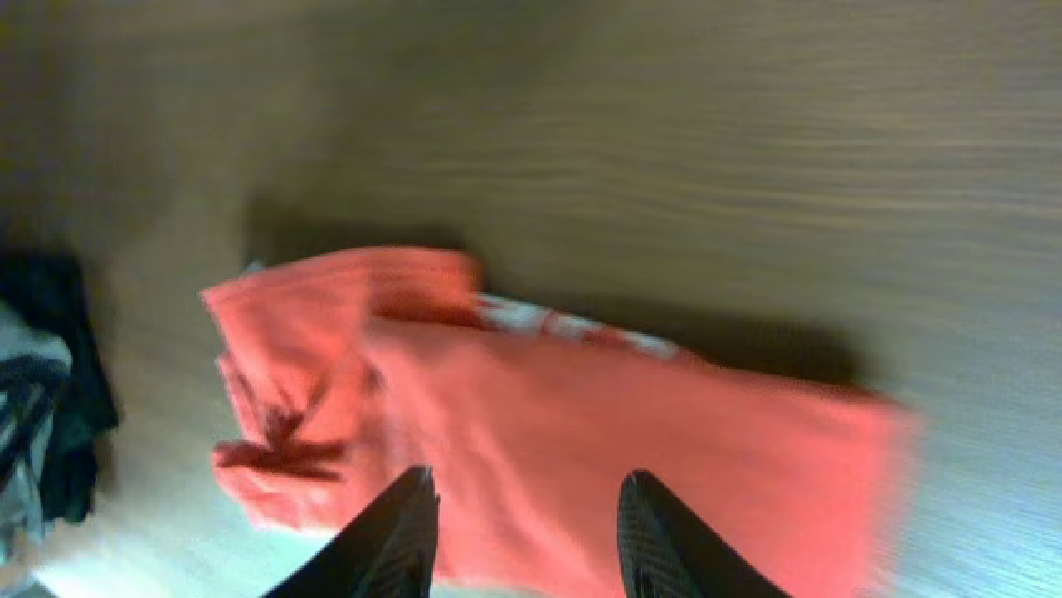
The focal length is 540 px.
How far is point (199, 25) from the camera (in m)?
0.368
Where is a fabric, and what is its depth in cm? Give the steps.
Position in the image: (377, 381)
Edges: (227, 347), (883, 554)
Span in the image = sqrt((883 - 227)**2 + (554 - 347)**2) = 688 px
Real span ~ 35.5 cm
Depth = focal length * real span / span in the image = 540 * 35.5 / 688 = 27.9 cm
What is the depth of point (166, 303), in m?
0.445
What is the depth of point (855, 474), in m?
0.195
